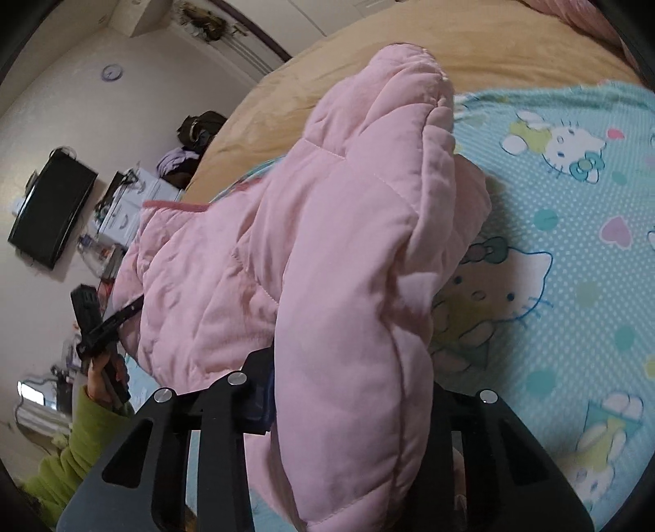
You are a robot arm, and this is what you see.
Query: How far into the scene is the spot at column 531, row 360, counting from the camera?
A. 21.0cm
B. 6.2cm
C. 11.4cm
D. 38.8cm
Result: C
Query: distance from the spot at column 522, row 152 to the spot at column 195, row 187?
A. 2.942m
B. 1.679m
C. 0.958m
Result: C
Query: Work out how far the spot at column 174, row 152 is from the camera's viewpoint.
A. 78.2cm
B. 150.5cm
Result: B
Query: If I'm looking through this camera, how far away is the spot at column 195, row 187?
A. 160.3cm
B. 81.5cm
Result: B
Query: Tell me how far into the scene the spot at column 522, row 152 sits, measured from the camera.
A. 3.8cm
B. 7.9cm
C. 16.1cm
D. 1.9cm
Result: C
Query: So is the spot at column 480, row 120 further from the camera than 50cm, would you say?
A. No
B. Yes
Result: A
